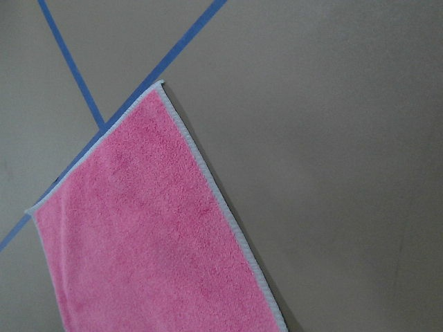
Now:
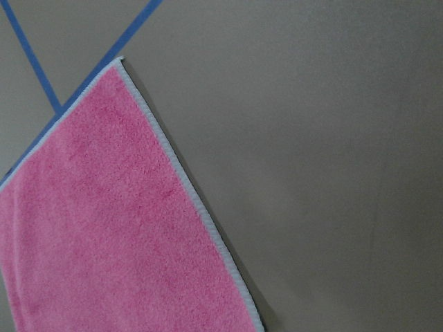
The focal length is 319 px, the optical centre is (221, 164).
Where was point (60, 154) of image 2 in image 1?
[104, 168]
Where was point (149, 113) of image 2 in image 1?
[187, 135]
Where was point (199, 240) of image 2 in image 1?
[233, 257]
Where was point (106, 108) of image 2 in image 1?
[147, 128]
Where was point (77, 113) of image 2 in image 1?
[120, 130]
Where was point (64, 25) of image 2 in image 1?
[108, 47]
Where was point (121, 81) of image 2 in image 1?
[162, 105]
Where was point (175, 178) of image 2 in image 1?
[211, 198]
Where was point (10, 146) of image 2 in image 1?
[58, 157]
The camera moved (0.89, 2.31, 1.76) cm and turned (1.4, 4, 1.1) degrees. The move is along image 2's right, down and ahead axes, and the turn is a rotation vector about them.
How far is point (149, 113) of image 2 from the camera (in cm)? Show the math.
Match in image 1: (187, 135)
Lens distortion: small
Corrected for the turn = (187, 135) rotated by (-1.4, -4, -1.1) degrees = (164, 143)
Shift in y = 143 - 113 = 30 px
Pixels from centre = 143 - 164 = -21 px
Depth = (focal length · move down - pixels from centre · move ahead) / shift = (319 · 2.31 - (-21) · 1.76) / 30 = (736.89 - (-36.96)) / 30 = 773.85 / 30 = 25.8 cm
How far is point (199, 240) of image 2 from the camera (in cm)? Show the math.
Match in image 1: (233, 257)
Lens distortion: small
Corrected for the turn = (233, 257) rotated by (-1.4, -4, -1.1) degrees = (213, 265)
Shift in y = 265 - 240 = 25 px
Pixels from centre = 265 - 164 = 101 px
Depth = (focal length · move down - pixels from centre · move ahead) / shift = (319 · 2.31 - 101 · 1.76) / 25 = (736.89 - 177.76) / 25 = 559.13 / 25 = 22.4 cm
